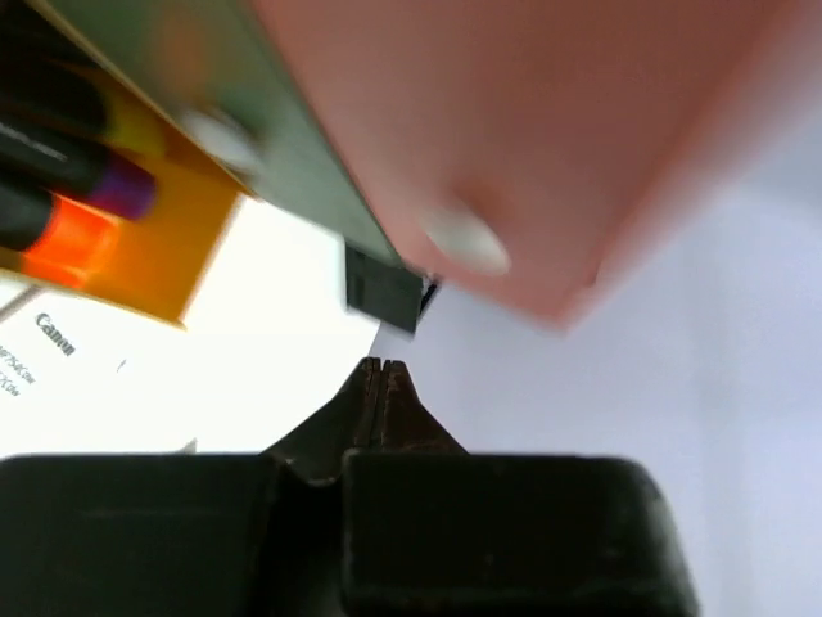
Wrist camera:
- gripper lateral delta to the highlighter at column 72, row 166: Left: 12.8 cm.
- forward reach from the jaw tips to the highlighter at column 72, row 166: 9.0 cm.
